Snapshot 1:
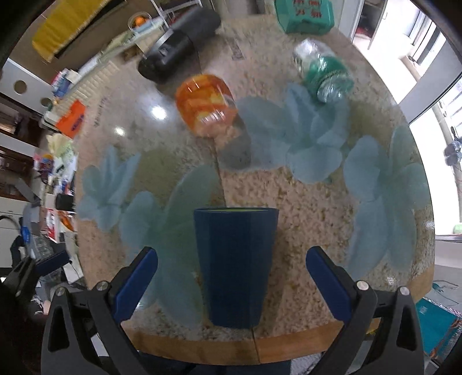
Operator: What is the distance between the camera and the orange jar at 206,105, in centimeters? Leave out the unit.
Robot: 16.1
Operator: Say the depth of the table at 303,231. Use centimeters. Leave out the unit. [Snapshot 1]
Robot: 18.3
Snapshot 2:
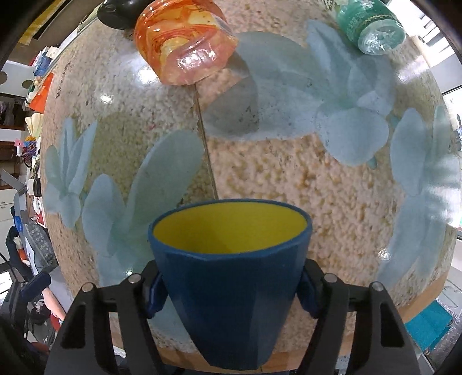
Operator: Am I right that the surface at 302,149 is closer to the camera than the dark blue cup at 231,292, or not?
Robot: No
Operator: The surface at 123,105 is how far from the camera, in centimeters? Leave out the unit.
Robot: 12.7
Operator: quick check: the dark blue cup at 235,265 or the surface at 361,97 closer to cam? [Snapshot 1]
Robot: dark blue cup at 235,265
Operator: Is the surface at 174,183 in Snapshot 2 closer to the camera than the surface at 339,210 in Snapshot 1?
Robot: Yes
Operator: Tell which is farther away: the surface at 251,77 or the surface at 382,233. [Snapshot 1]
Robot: surface at 251,77
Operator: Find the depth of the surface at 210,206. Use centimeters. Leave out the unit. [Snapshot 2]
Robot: 10.5
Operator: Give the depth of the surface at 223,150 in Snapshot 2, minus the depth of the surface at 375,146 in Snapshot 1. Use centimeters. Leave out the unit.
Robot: -5.6
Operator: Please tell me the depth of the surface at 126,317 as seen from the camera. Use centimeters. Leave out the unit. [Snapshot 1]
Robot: 6.1
